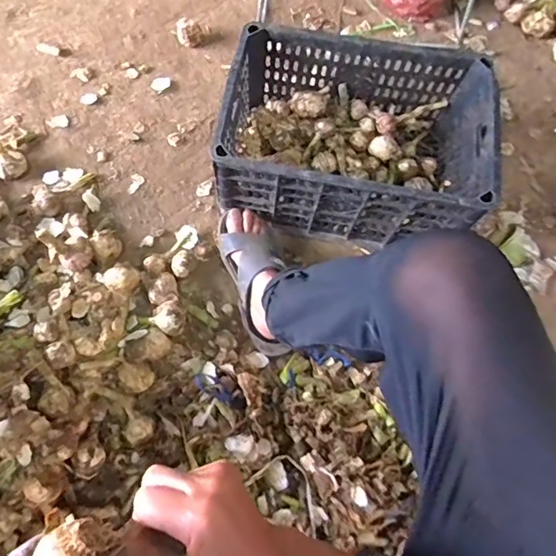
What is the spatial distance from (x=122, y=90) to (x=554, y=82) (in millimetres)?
1004

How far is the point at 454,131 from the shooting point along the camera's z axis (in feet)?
2.91

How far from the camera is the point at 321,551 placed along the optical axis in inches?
14.51

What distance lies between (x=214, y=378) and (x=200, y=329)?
99 mm

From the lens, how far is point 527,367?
347 mm

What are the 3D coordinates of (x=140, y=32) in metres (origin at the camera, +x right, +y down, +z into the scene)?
(-0.334, -0.594, 1.030)

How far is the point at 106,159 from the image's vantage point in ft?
2.98

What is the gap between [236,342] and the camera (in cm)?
81.8

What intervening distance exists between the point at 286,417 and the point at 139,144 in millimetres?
613

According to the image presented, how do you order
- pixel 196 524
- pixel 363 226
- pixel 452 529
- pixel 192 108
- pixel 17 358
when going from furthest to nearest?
pixel 192 108
pixel 363 226
pixel 17 358
pixel 452 529
pixel 196 524

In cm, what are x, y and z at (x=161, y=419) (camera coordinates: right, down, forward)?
(-19.0, 22.3, 73.5)

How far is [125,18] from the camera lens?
3.411 ft

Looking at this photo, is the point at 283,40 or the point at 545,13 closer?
the point at 283,40

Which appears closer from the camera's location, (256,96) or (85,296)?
(85,296)

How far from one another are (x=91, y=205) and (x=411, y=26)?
83.7 cm

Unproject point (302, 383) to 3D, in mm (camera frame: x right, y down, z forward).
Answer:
(38, 177, 800)

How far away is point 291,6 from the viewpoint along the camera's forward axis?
1075 millimetres

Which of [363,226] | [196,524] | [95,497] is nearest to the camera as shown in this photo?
[196,524]

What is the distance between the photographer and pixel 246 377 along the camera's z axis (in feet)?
2.50

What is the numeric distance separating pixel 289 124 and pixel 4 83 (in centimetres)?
67.4

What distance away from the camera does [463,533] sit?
368 millimetres

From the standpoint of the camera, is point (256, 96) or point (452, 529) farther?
point (256, 96)

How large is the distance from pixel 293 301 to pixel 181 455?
31.8 centimetres
